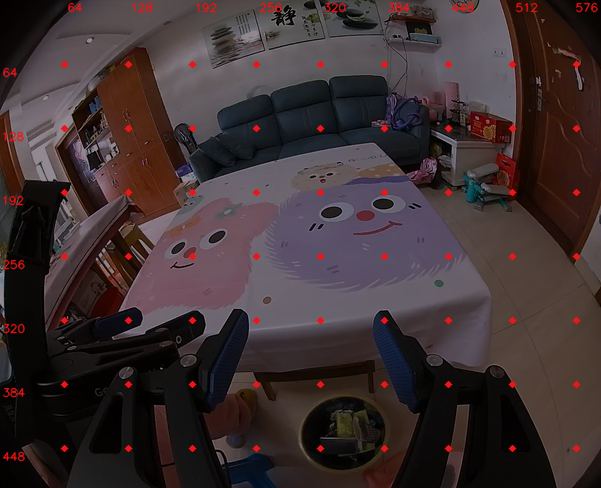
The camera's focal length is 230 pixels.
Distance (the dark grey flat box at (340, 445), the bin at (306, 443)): 12.7 cm
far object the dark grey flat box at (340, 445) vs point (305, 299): the dark grey flat box at (340, 445)
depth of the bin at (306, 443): 48.1 cm
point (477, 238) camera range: 117.8 cm
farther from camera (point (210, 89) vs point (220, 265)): point (210, 89)
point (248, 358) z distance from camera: 31.7 cm
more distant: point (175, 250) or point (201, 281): point (175, 250)
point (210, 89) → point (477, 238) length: 286.0 cm
